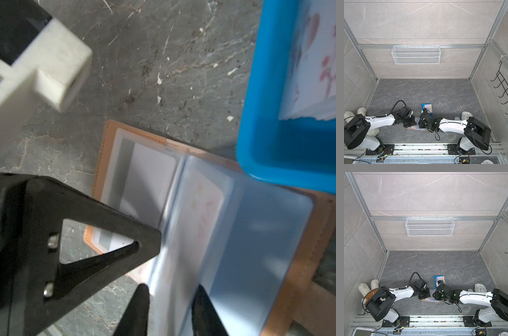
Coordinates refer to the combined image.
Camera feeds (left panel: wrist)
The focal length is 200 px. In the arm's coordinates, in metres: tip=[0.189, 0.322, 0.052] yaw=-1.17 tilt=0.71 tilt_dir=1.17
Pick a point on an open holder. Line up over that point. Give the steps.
Open holder: pixel (301, 263)
Spot straight below the gripper: (204, 266)
Offset right in the picture ~ 0.051 m
Offset up in the picture ~ 0.011 m
Picture right, in the arm's axes = (cos(yaw), sin(yaw)) = (cos(-1.17), sin(-1.17)) = (0.390, -0.921)
Picture up, in the arm's axes = (-sin(yaw), cos(yaw)) = (0.921, 0.390)
Move = offset right * picture right + offset up * picture up = 0.051 * (0.390, -0.921) + 0.011 * (0.921, 0.390) = (0.030, -0.043) m
Goal = tip + move = (0.189, 0.322) + (0.030, -0.043) = (0.219, 0.279) m
Length of the move = sqrt(0.030**2 + (-0.043)**2) = 0.052 m
Already lined up (within 0.02 m)? 0.052 >= 0.02, so no
